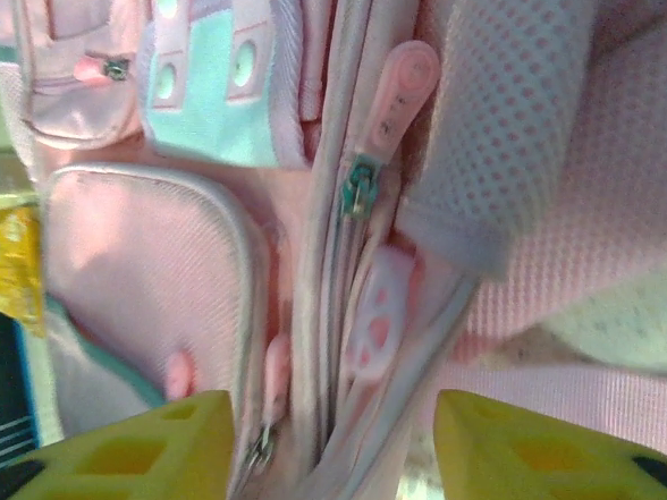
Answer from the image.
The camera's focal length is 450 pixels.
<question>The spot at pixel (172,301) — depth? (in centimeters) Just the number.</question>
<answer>19.6</answer>
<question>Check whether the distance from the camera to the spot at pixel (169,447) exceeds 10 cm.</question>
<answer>no</answer>
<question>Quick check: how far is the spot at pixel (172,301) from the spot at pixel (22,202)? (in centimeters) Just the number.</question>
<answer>30.1</answer>
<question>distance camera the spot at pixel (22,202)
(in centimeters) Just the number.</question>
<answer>39.8</answer>
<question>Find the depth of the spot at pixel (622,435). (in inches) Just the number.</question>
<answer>5.7</answer>
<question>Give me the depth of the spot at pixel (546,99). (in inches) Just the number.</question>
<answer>3.7</answer>
